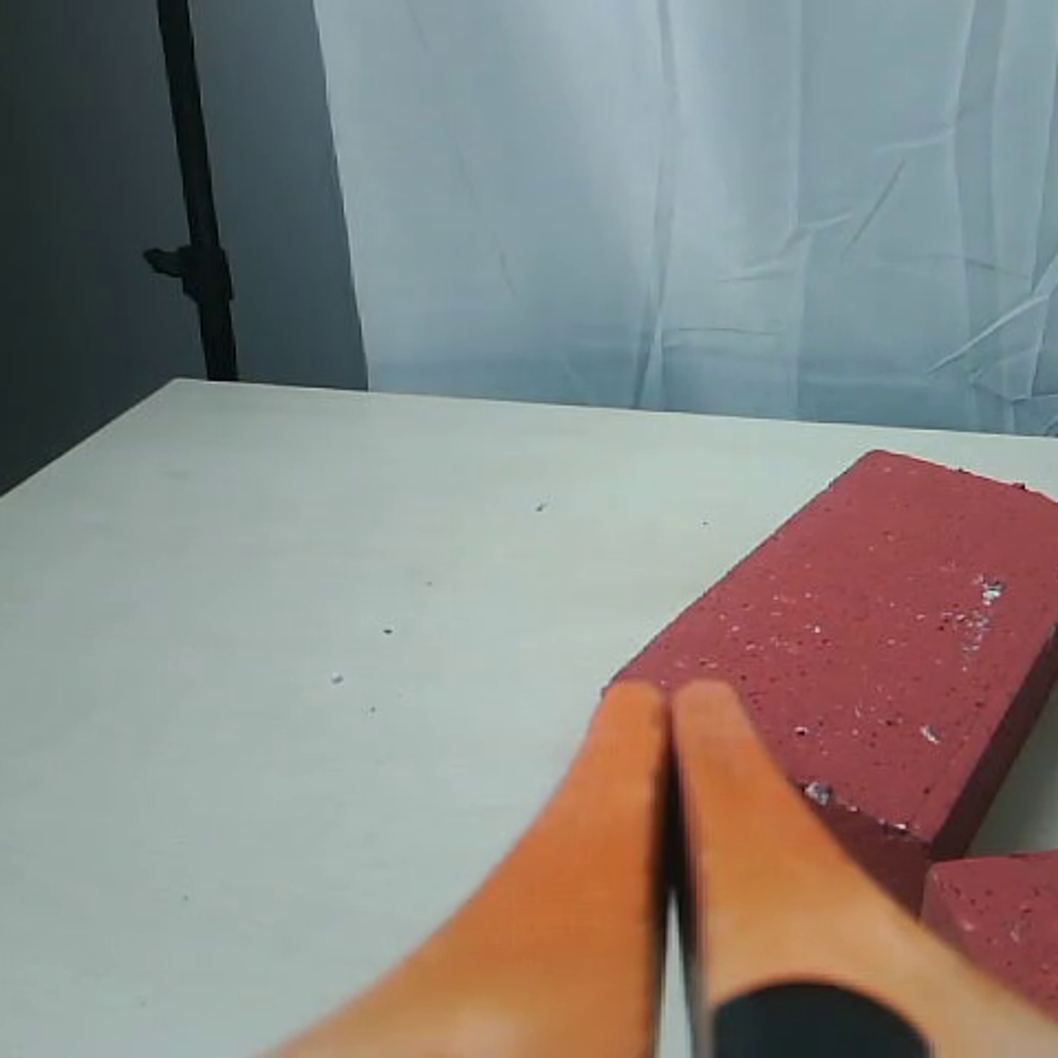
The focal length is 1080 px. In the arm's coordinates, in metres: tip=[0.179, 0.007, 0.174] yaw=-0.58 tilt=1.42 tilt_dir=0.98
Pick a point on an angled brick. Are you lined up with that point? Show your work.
Angled brick: pixel (907, 629)
Where the gripper would land if lowered straight down: below the picture
Gap right in the picture: about 0.103 m
Gap up in the picture: about 0.237 m
Picture right, in the arm's axes = (cos(yaw), sin(yaw)) = (cos(-0.58), sin(-0.58)) = (0.836, -0.548)
Picture up, in the arm's axes = (-sin(yaw), cos(yaw)) = (0.548, 0.836)
Move = gap right * picture right + gap up * picture up = 0.103 * (0.836, -0.548) + 0.237 * (0.548, 0.836) = (0.216, 0.142) m
Target = tip + move = (0.179, 0.007) + (0.216, 0.142) = (0.395, 0.149) m
Distance to move = sqrt(0.216^2 + 0.142^2) = 0.258 m
Lined up (within 0.02 m)? 0.258 >= 0.02, so no
